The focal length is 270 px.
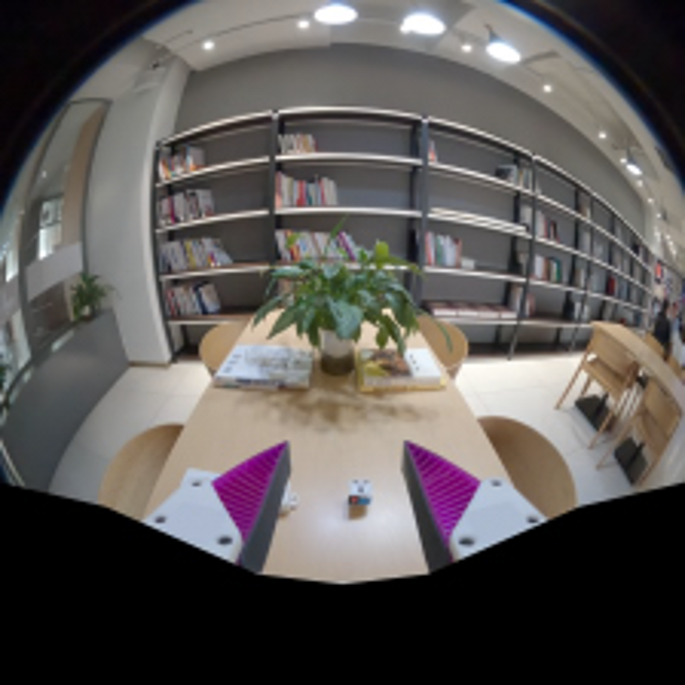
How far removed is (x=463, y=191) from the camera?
1.85 meters

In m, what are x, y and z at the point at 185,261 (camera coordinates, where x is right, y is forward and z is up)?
(-1.337, 1.905, 0.678)

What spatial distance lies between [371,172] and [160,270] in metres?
1.97

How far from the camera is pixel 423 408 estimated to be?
608mm

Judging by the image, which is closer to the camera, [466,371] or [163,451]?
[163,451]

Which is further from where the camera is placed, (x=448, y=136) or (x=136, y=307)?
(x=136, y=307)

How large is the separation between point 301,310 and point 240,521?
0.51 m

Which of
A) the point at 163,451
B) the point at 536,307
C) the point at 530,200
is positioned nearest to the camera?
the point at 163,451

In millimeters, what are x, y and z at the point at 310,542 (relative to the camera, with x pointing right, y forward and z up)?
(-49, 316, -304)

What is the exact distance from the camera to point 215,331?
104.8 cm

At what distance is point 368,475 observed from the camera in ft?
1.44

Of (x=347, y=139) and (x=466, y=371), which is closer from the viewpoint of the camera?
(x=347, y=139)

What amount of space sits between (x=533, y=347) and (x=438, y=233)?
1.67 meters

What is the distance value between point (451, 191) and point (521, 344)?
5.842ft

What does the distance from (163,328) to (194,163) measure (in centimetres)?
147.3

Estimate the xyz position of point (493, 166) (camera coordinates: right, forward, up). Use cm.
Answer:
(137.5, 173.3, 159.5)

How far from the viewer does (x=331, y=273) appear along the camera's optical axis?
552 millimetres

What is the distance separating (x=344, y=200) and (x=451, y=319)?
1.30 m

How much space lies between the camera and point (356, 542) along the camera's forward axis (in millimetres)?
318

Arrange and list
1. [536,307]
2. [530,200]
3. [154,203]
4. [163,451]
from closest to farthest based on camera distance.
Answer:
[163,451] < [154,203] < [530,200] < [536,307]

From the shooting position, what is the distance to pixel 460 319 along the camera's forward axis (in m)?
2.07

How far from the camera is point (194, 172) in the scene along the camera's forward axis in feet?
4.93

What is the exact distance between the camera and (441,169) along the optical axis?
1.60 meters
